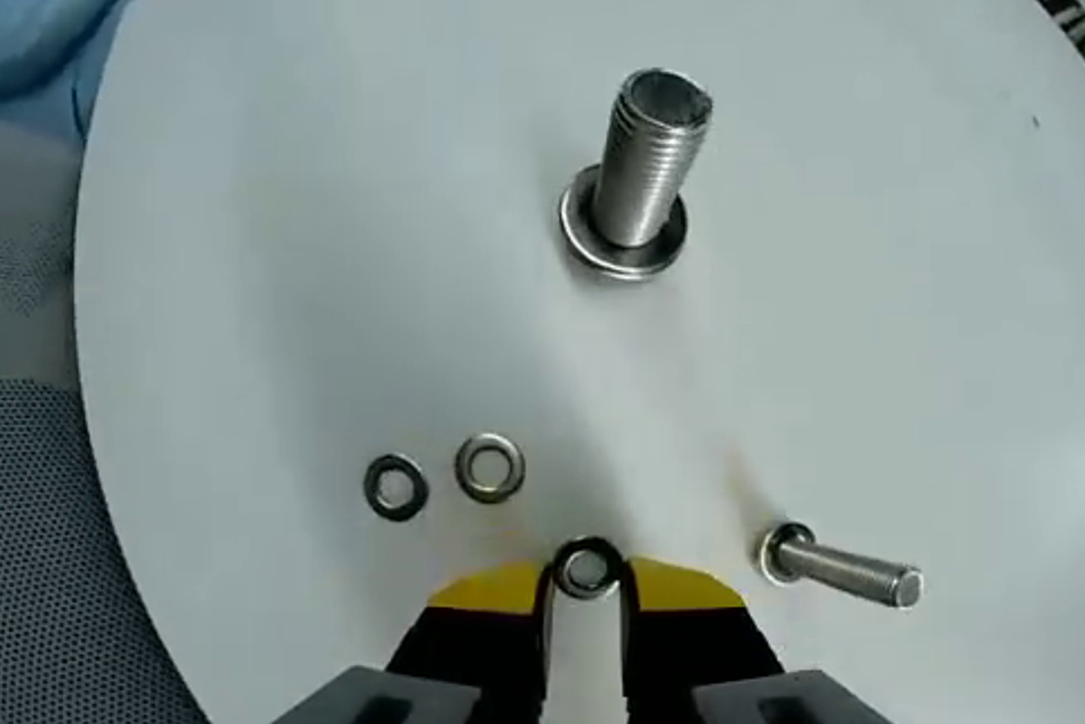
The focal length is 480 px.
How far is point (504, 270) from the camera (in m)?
0.141
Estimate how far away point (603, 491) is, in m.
0.129
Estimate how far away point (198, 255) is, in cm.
13.5
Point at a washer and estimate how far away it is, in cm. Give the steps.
Pixel: (486, 444)
Edge pixels: (464, 443), (513, 492)
Span in the image = sqrt((513 - 464)^2 + (492 - 443)^2) = 69 px
Physical span: about 1.9 cm
Distance = focal length * physical span / span in the image = 480 * 1.9 / 69 = 13.2 cm
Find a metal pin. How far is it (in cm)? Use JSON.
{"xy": [791, 556], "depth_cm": 11.5}
